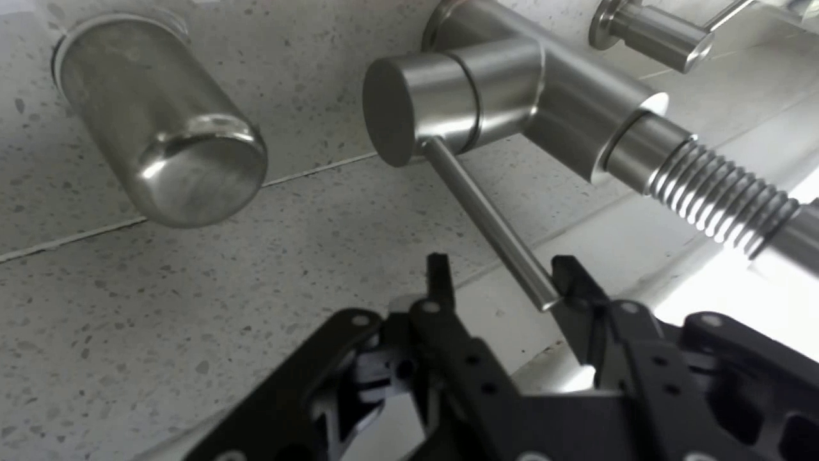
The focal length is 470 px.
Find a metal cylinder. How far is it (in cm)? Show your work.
Pixel: (166, 128)
Edge pixels: (102, 154), (214, 80)
Span in the image = √((214 - 102)² + (154 - 80)²) = 134 px
Actual span ≈ 3.9 cm
Depth = focal length × actual span / span in the image = 470 × 3.9 / 134 = 13.7 cm
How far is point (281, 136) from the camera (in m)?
0.23
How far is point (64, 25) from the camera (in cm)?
14.9
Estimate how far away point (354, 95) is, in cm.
24.3
